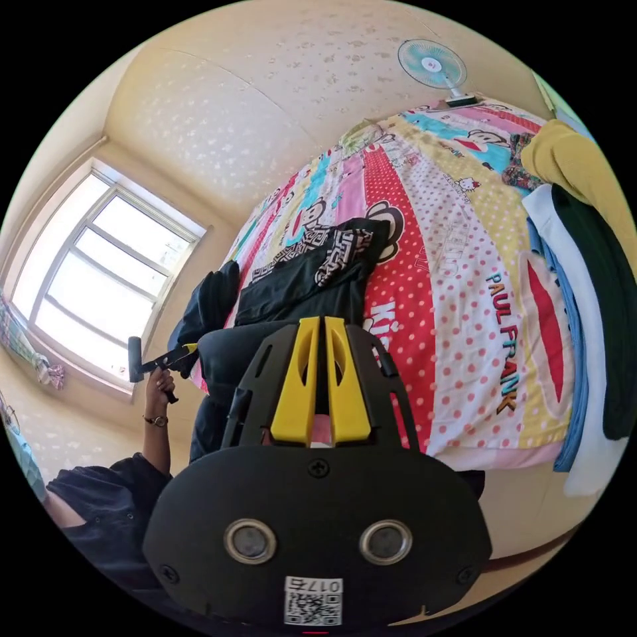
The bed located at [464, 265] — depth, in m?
Its depth is about 0.202 metres.
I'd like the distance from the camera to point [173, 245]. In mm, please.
It's 1599 millimetres away.
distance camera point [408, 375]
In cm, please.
Roughly 19.4 centimetres from the viewpoint.
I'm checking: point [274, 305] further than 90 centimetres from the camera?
no
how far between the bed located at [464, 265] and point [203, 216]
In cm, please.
Looks like 233.5 centimetres.
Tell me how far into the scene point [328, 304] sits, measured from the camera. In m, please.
I'd estimate 0.335 metres.
